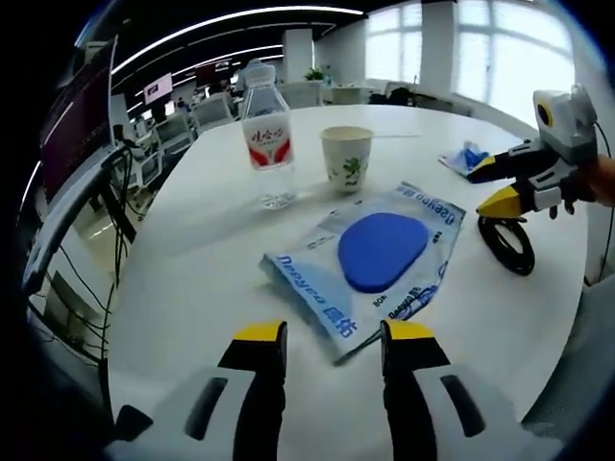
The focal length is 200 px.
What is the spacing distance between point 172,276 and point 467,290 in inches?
12.56

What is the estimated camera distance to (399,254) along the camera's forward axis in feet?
0.61

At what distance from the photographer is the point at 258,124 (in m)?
0.18

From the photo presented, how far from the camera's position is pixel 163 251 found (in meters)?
0.21

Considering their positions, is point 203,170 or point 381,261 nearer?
point 381,261

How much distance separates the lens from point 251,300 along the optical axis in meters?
0.17

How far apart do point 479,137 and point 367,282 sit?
3.005ft

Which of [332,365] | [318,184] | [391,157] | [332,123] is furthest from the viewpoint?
[332,123]

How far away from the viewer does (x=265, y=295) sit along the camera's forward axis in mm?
171

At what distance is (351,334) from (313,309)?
1.29 inches

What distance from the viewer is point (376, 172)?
0.33m

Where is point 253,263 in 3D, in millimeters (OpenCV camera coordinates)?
(-76, 27, 197)

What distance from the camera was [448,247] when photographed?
193mm

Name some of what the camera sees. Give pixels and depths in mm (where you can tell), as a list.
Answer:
- black cable coil (507, 245)
- white round table (183, 269): 191 mm
- paper cup (347, 156): 233 mm
- water bottle (266, 134)

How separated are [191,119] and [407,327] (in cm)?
270.6

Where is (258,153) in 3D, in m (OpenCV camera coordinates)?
(-0.075, -0.091, 0.199)

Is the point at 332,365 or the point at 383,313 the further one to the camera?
the point at 383,313

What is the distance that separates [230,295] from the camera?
17.0 cm
